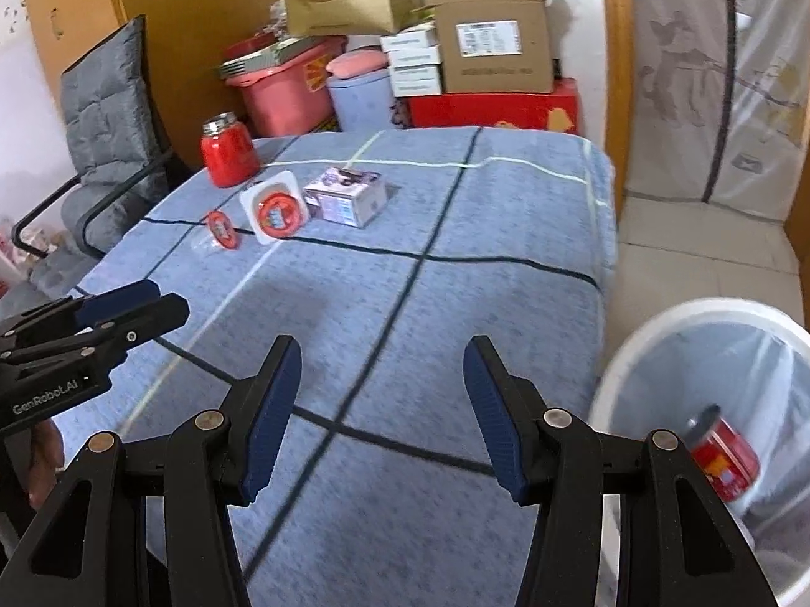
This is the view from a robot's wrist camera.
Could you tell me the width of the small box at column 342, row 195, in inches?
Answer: roughly 3.4 in
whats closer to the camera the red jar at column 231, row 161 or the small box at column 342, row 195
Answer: the small box
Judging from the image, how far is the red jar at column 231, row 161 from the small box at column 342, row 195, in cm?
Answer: roughly 25.8 cm
